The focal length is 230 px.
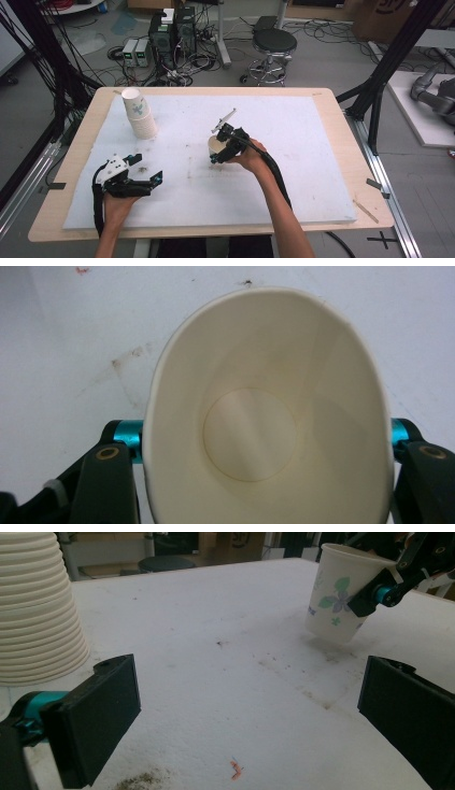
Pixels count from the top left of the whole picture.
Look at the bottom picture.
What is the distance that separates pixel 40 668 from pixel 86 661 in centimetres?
3.5

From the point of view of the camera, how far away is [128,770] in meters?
0.13

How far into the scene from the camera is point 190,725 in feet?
0.51

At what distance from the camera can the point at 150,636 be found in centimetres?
24.4

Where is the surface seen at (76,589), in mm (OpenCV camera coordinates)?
(-214, -101, 327)

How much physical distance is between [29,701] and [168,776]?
8.2 centimetres

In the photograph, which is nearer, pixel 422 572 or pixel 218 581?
pixel 422 572

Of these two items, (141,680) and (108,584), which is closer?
(141,680)

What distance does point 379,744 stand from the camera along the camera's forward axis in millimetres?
159

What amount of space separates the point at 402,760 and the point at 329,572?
160 mm

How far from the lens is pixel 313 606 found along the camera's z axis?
0.787 feet

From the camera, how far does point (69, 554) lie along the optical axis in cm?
139.5

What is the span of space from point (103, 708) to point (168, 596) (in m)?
0.30

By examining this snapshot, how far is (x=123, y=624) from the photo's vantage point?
0.26 metres

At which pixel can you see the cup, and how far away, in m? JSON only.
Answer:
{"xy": [338, 596], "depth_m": 0.217}

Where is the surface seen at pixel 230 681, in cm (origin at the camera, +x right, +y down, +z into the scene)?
(0.2, 1.8, 19.6)

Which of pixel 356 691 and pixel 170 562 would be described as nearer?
pixel 356 691

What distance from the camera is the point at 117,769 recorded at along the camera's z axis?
0.416 feet
